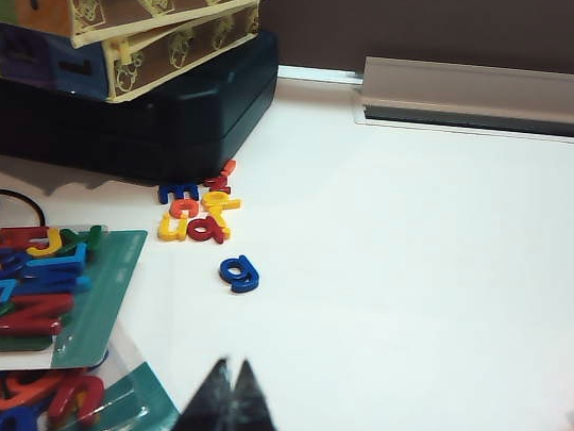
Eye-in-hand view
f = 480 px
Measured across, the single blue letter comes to 0.02 meters.
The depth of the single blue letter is 0.34 meters.
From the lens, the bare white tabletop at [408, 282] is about 0.35 meters away.
